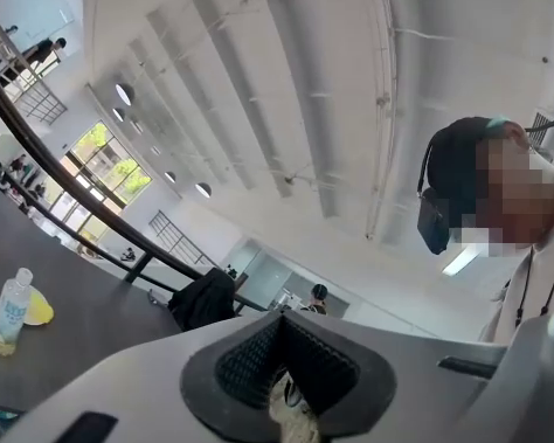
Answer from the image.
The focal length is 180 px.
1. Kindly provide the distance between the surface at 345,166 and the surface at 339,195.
61 centimetres.
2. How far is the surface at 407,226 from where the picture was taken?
228 centimetres.
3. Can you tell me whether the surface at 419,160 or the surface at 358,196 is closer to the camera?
The surface at 419,160.
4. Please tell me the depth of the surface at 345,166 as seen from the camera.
224 centimetres.
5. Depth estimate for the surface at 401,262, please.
292 centimetres.
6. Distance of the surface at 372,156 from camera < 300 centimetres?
Yes.
